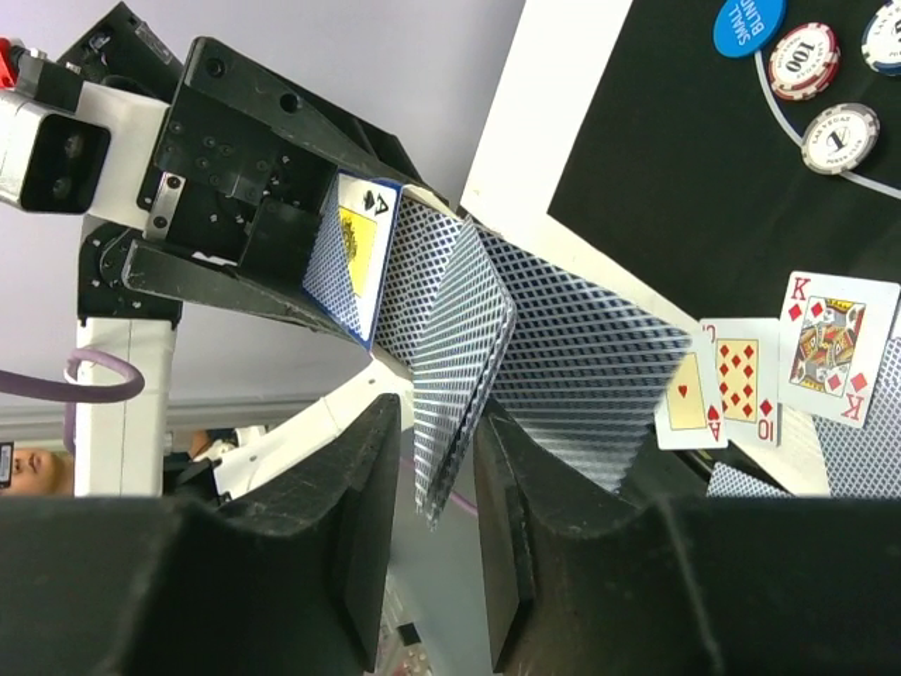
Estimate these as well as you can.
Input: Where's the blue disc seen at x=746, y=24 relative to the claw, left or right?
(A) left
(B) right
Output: B
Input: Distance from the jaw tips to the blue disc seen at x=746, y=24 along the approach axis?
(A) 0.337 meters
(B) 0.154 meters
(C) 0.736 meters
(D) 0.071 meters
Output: A
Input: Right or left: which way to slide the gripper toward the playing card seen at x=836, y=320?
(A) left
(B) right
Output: B
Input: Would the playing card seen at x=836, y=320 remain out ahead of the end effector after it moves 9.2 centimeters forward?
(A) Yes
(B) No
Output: A
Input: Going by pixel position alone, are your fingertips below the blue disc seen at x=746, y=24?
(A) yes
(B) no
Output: A
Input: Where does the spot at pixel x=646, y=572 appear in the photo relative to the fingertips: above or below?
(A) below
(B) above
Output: A
